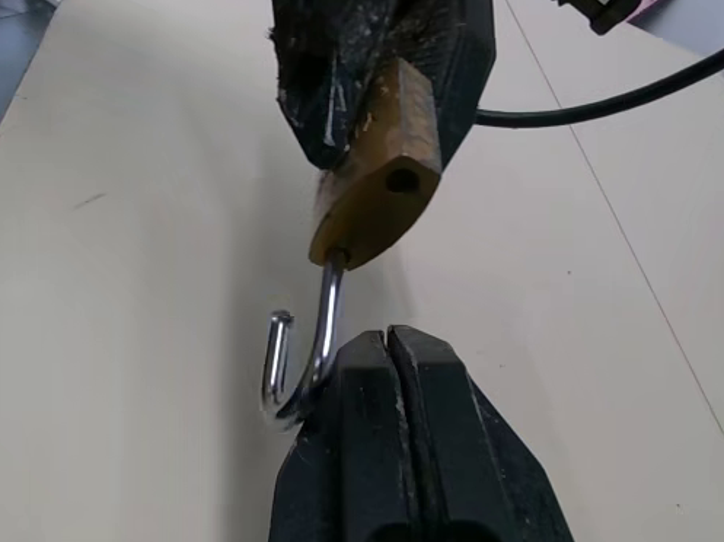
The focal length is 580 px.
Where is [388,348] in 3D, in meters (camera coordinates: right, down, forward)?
(0.004, 0.012, 0.086)

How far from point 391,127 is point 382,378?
0.035 meters

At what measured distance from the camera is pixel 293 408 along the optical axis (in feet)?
0.285

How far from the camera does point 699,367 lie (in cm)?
35.1

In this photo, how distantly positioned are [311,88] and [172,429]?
0.143 m

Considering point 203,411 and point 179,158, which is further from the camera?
point 179,158

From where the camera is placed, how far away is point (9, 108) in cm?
24.1

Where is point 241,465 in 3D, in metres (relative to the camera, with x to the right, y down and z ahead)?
(-0.041, 0.066, 0.190)

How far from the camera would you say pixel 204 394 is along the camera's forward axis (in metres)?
0.199

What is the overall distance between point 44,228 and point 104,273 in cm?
3.0

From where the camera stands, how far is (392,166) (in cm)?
8.2

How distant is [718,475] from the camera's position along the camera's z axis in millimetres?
301

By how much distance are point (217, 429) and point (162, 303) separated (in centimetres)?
5.3

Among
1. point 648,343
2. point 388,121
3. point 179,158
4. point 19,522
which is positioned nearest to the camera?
point 388,121

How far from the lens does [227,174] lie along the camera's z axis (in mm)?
270

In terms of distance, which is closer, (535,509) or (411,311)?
(535,509)

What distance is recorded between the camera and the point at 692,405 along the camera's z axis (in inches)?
12.85

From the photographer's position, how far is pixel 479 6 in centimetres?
10.4

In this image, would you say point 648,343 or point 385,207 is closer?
point 385,207

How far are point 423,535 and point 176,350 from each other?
0.163 meters

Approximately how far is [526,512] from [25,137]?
25.0 centimetres

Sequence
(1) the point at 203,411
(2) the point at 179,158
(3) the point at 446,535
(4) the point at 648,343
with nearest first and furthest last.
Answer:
(3) the point at 446,535 < (1) the point at 203,411 < (2) the point at 179,158 < (4) the point at 648,343

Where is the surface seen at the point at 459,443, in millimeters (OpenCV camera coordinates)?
(11, 20, 65)
